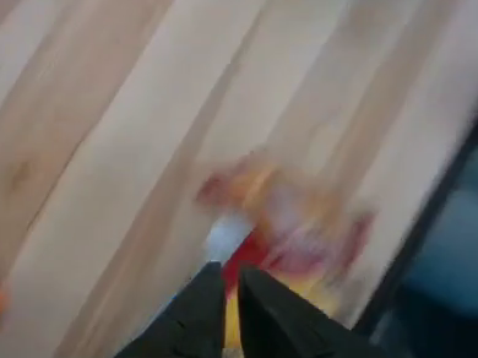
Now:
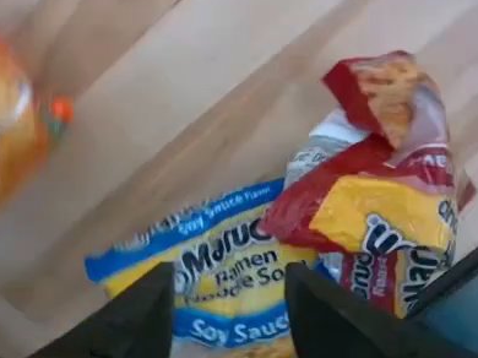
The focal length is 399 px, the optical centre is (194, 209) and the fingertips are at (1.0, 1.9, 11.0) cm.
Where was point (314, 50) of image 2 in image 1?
[192, 157]
